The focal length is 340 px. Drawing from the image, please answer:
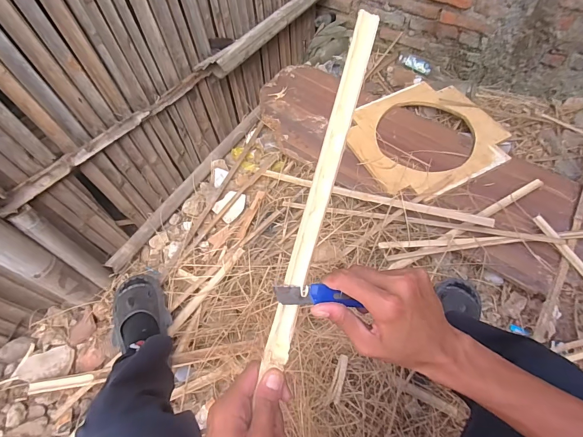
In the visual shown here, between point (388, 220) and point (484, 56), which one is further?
point (484, 56)

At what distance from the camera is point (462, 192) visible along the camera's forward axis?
1.03 metres

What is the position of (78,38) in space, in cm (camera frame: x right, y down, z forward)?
(-45.1, -38.1, 71.4)

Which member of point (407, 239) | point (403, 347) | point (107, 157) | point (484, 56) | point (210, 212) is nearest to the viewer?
point (403, 347)

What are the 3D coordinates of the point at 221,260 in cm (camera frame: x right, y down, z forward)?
(-19.9, 12.0, 95.8)

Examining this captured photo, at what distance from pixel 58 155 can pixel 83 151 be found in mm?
55

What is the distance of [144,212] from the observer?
105.1 cm

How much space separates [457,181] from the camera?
3.460 ft

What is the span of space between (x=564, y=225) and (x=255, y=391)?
41.09 inches

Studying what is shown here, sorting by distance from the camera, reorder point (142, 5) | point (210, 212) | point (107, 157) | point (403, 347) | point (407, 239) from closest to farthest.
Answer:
1. point (403, 347)
2. point (142, 5)
3. point (107, 157)
4. point (407, 239)
5. point (210, 212)

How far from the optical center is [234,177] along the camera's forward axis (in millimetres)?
1163

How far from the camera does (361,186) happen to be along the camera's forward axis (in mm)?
1085

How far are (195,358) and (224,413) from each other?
618 millimetres

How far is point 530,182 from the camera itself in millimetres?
1027

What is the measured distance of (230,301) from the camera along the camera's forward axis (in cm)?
91.3

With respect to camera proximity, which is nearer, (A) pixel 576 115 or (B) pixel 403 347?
(B) pixel 403 347

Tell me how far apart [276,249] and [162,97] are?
1.766 ft

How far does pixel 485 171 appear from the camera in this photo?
3.507 ft

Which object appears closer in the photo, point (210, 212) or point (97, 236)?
point (97, 236)

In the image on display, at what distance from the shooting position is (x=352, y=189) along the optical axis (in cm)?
108.5

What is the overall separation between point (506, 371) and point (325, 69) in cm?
137.6

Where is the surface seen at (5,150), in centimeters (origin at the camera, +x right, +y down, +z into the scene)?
(-57.9, -13.8, 68.2)

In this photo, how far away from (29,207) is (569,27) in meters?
1.66
